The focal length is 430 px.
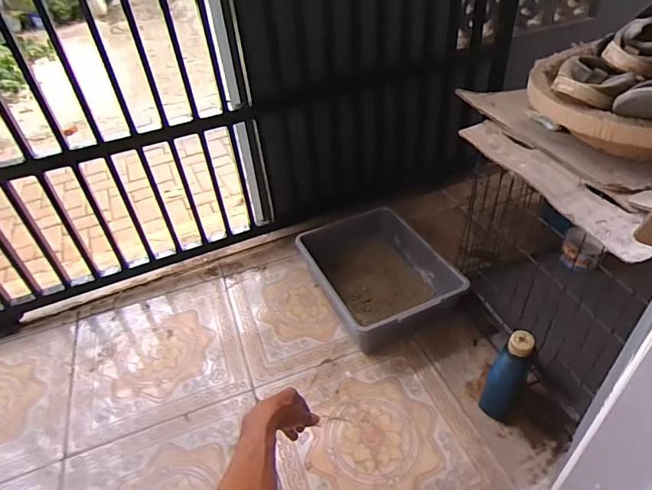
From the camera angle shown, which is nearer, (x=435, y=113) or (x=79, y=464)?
(x=79, y=464)

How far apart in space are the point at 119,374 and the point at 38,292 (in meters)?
0.35

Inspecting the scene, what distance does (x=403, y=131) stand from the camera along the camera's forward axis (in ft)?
4.55

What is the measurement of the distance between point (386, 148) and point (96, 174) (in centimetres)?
138.6

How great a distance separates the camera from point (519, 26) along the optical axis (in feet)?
4.57

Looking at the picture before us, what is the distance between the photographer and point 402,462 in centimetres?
83.2

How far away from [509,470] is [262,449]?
55.5 centimetres

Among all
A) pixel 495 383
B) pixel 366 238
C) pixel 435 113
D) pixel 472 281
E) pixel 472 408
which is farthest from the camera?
pixel 435 113

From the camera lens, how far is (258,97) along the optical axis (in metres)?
1.12

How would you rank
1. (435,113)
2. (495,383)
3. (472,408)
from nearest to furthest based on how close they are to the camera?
1. (495,383)
2. (472,408)
3. (435,113)

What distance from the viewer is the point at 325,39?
1101mm

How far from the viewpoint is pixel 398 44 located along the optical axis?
47.62 inches

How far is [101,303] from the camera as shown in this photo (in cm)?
125.5

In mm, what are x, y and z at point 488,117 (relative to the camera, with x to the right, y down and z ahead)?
(300, -235, 796)

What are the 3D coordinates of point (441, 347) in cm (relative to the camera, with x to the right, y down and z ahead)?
(28.7, 25.3, 106.9)

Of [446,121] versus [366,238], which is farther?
[446,121]

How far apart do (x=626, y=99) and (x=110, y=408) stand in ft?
3.64

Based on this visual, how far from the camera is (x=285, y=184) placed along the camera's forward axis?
1303 millimetres

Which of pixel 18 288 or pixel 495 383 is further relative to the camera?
pixel 18 288

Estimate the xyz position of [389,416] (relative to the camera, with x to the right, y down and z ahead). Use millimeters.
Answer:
(133, 361, 908)

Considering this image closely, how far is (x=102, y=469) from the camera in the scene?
868 mm

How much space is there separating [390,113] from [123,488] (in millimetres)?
1170

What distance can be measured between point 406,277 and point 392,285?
5.2 cm
